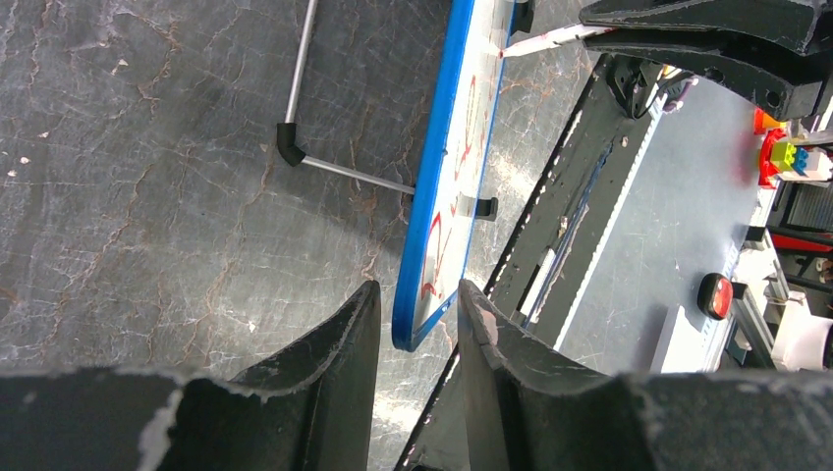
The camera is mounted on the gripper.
[request] you're the gripper. is the marker seen at 574,33 less than 9 centimetres from your fingertips?
[reply] No.
